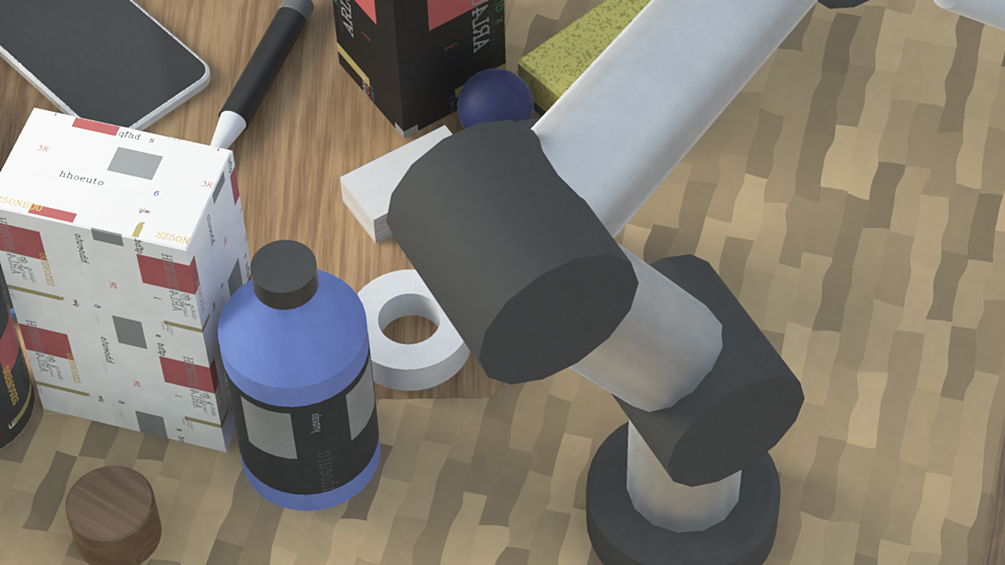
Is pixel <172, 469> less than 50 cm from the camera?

No.

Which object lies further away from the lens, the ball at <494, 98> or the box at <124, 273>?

The ball, by depth.

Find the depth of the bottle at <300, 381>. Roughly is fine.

It's roughly 118 cm from the lens.

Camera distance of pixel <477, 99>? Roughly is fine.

Around 137 cm.

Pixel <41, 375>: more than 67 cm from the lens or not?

Yes.

